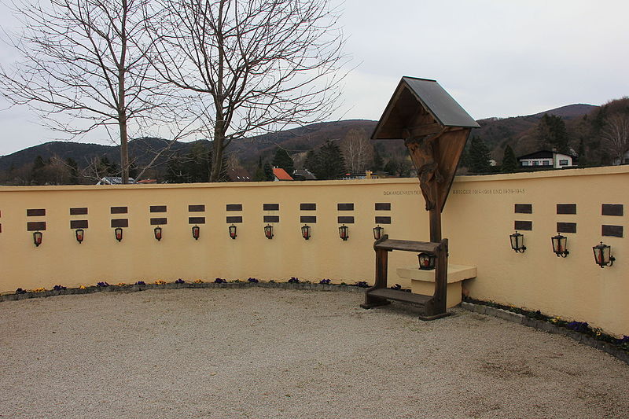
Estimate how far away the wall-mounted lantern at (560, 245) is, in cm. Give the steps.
Endpoints: (558, 233), (562, 257)
Real span: about 28.5 cm
Apparent span = sqrt((562 - 558)^2 + (257 - 233)^2) = 24 px
Focal length: about 510 px
Distance = focal length * real span / apparent span = 510 * 28.5 / 24 = 605.6 cm
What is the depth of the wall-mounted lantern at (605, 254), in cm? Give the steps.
Endpoints: (600, 241), (610, 266)
Real span: about 27.7 cm
Apparent span = sqrt((610 - 600)^2 + (266 - 241)^2) = 27 px
Distance = focal length * real span / apparent span = 510 * 27.7 / 27 = 523.2 cm
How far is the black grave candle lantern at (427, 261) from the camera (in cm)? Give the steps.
Endpoints: (418, 261), (435, 261)
Real span: about 23.7 cm
Apparent span = 435 - 418 = 17 px
Distance = focal length * real span / apparent span = 510 * 23.7 / 17 = 711.0 cm
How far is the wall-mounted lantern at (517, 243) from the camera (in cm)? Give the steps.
Endpoints: (515, 231), (520, 253)
Real span: about 27.8 cm
Apparent span = sqrt((520 - 515)^2 + (253 - 231)^2) = 23 px
Distance = focal length * real span / apparent span = 510 * 27.8 / 23 = 616.4 cm
